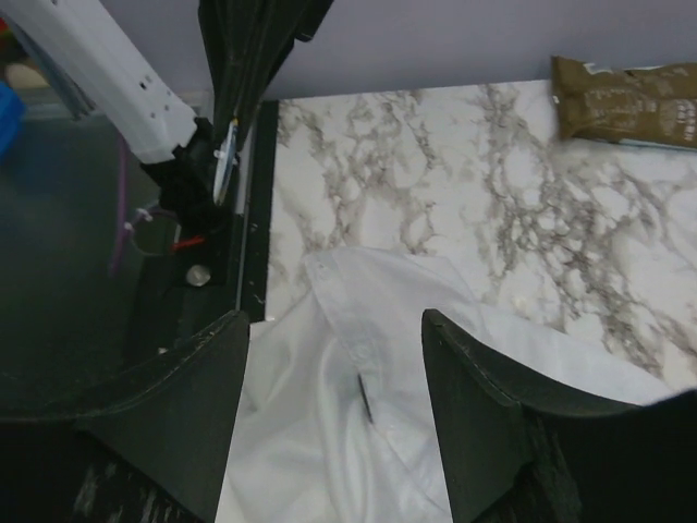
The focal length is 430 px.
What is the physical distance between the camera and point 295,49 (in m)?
0.675

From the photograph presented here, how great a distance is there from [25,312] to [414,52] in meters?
0.664

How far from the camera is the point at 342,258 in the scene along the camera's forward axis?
0.353 m

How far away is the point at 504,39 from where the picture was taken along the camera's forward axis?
0.679 metres

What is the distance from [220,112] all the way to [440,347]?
0.143 meters

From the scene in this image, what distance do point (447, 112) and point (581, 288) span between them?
0.341 m

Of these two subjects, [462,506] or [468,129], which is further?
[468,129]

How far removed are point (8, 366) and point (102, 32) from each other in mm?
382

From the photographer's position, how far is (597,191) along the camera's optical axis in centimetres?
57.3

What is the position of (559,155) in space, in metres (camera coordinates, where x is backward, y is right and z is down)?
(-0.612, 0.300, -0.156)

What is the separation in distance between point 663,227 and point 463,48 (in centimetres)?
40.1

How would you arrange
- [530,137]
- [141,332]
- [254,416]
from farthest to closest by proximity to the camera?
[530,137] > [141,332] > [254,416]

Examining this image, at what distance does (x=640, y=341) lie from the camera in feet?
1.508

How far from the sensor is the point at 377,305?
350mm

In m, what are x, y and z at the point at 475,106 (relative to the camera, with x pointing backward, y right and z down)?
(-0.677, 0.197, -0.251)

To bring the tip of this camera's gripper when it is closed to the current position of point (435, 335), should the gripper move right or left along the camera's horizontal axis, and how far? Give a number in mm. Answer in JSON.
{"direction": "right", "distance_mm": 31}

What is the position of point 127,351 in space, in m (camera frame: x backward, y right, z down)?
(-0.483, -0.255, 0.100)

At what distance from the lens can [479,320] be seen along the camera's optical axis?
37.4 centimetres

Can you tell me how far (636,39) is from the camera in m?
0.691

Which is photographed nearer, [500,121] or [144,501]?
[144,501]

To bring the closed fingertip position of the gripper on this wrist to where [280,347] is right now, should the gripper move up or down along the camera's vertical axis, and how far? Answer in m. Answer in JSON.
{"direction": "down", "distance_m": 0.046}

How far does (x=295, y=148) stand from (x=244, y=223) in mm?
151

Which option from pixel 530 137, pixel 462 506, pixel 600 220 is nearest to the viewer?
pixel 462 506

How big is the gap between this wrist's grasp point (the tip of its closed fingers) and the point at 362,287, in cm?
20.1

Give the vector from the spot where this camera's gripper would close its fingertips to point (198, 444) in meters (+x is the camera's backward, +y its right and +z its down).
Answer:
(0.049, -0.030, 0.023)

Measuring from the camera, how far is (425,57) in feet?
2.285

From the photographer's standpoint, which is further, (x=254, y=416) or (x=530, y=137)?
(x=530, y=137)
